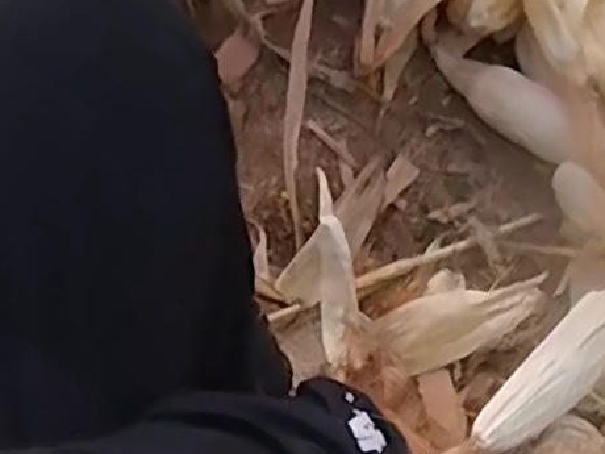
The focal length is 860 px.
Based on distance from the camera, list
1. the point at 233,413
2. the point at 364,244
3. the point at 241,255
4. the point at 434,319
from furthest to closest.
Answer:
the point at 364,244, the point at 434,319, the point at 241,255, the point at 233,413

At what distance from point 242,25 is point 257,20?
19 millimetres

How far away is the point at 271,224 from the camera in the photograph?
0.788 meters

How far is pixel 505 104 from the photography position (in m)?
0.832

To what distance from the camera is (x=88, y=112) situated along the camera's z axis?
38.8 cm

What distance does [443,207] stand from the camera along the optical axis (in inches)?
31.80

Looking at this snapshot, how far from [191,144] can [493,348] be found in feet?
1.320

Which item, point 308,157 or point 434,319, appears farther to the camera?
point 308,157

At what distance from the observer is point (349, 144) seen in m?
0.834

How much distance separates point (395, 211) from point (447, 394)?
20.8 cm

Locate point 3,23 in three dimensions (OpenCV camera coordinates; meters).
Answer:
(-0.131, -0.089, 0.379)

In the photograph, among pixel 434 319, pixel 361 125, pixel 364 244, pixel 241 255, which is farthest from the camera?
pixel 361 125

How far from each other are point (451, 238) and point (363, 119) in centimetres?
14.9

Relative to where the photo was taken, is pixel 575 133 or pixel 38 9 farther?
pixel 575 133

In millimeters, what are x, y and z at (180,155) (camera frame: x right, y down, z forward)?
(-56, -33, 399)

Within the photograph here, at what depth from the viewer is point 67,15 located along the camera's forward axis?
0.389 metres

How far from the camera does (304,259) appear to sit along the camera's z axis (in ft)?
2.468

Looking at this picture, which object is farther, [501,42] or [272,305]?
[501,42]

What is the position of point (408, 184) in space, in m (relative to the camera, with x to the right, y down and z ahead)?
(0.103, -0.041, 0.840)

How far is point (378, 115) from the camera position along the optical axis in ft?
2.811

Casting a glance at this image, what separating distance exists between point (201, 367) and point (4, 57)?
0.185 meters

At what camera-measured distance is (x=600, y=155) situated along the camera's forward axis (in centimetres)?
74.3

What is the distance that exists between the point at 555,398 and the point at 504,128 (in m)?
0.340
